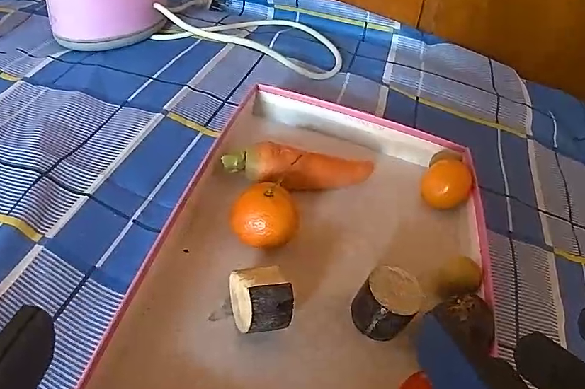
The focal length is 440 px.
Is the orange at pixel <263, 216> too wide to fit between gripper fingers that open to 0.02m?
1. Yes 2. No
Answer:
1
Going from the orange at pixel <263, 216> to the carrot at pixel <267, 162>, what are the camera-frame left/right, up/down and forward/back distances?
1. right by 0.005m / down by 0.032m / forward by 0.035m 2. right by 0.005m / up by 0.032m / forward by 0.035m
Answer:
2
